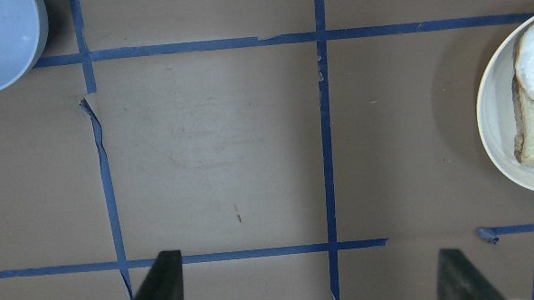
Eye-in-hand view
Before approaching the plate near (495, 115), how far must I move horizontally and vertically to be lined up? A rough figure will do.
218 millimetres to the right / 23 millimetres up.
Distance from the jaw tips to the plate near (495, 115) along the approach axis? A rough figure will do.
278 millimetres.
